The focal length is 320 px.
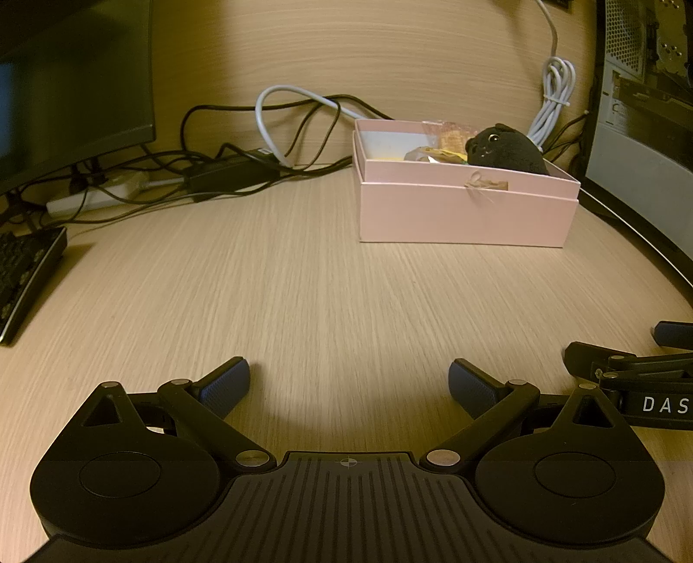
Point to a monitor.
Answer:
(73, 87)

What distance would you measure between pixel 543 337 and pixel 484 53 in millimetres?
379

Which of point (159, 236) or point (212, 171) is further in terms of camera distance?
point (212, 171)

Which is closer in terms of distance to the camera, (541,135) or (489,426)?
(489,426)

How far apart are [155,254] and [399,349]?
0.219 metres

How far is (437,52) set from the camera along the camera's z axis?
12.81 inches

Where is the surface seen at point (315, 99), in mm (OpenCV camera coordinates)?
(-38, -231, 352)

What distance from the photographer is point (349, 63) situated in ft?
1.095

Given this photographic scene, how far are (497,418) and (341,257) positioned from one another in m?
0.181

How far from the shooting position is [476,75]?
34.2cm

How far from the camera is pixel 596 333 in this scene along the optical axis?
172mm

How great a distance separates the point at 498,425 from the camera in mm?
69

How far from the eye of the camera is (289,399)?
0.478 ft

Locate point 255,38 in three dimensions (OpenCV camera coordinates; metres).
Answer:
(-0.113, -0.306, 0.302)

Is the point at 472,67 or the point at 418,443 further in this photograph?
the point at 472,67

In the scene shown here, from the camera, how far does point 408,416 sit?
0.138 m

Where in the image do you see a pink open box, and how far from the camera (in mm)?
(463, 212), 236 mm

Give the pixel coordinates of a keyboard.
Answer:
(26, 277)

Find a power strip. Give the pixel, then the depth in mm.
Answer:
[90, 199], 332 mm

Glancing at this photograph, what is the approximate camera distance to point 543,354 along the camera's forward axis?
0.162m

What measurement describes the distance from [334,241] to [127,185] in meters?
0.307

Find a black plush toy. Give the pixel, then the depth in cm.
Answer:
(506, 149), 22.5 cm
